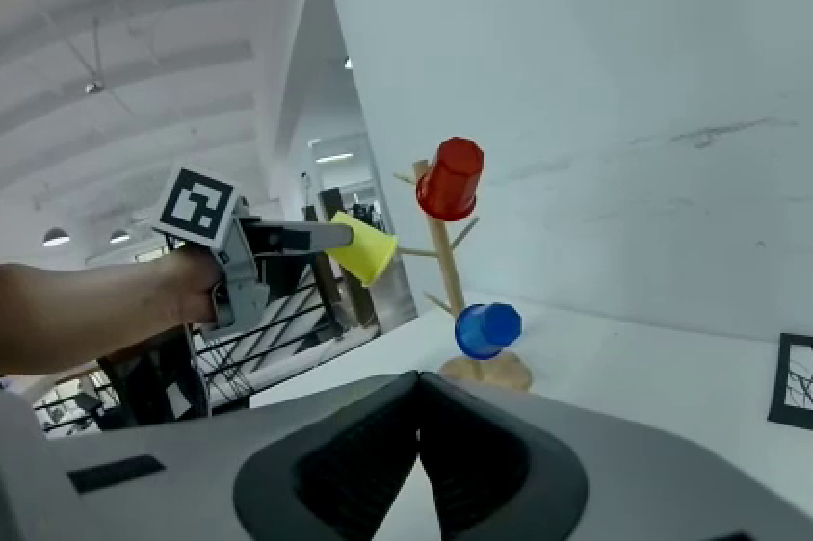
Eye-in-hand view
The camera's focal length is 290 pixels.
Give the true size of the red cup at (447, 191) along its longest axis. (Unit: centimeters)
9.5 cm or so.
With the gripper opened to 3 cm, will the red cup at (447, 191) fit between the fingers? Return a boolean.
False
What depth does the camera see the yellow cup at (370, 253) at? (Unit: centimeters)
It's roughly 32.7 cm from the lens.
